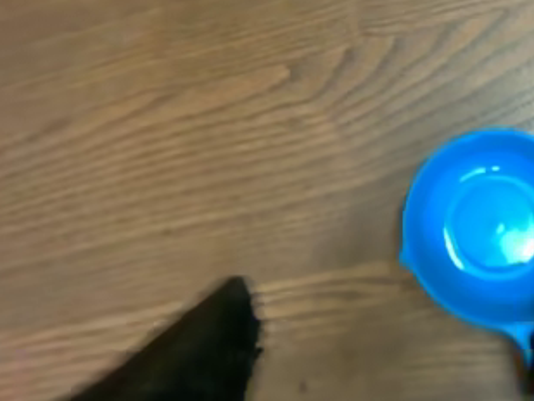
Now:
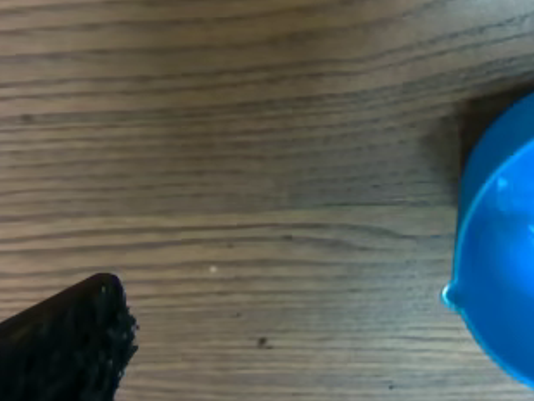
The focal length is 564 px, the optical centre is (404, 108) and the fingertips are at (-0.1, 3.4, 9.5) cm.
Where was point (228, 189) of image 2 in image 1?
[282, 262]
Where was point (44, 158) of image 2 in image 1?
[173, 257]
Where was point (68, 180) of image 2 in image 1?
[184, 271]
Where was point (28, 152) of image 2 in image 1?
[164, 255]
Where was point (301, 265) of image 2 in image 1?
[327, 314]
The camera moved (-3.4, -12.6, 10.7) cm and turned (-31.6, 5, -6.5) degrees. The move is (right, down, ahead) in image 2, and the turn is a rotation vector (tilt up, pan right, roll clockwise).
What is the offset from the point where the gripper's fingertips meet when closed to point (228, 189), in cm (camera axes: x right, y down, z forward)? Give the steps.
Match in image 1: (282, 262)
Lens distortion: small
Corrected for the turn = (282, 262) rotated by (31.6, -5, 6.5) degrees = (227, -76)
Parallax in y = -76 - 189 = -265 px
Pixels from centre = -76 - 108 = -184 px
Depth = (focal length · move down - pixels from centre · move ahead) / parallax = (564 · (-12.6) - (-184) · 10.7) / (-265) = (-7106.4 - (-1968.8)) / (-265) = -5137.6 / (-265) = 19.4 cm
Right of the camera = (x - centre x) · depth / focal length = (228 - 404) · 19.4 / 564 = -6.1 cm
Down from the camera = (y - centre y) · depth / focal length = (189 - 108) · 19.4 / 564 = 2.8 cm
Offset = (right, down, depth) - fingertips = (-6.1, 2.8, 19.4) - (-0.1, 3.4, 9.5) = (-6.0, -0.6, 9.9) cm
Between the fingers? no
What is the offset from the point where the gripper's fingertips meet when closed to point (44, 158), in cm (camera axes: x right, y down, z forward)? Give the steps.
Match in image 1: (173, 257)
Lens distortion: small
Corrected for the turn = (173, 257) rotated by (31.6, -5, 6.5) degrees = (108, -95)
Parallax in y = -95 - 158 = -253 px
Pixels from centre = -95 - 108 = -203 px
Depth = (focal length · move down - pixels from centre · move ahead) / parallax = (564 · (-12.6) - (-203) · 10.7) / (-253) = (-7106.4 - (-2172.1)) / (-253) = -4934.3 / (-253) = 19.5 cm
Right of the camera ≈ -12.6 cm
Down from the camera ≈ 1.7 cm
Offset = (right, down, depth) - fingertips = (-12.6, 1.7, 19.5) - (-0.1, 3.4, 9.5) = (-12.5, -1.7, 10.0) cm
Between the fingers? no
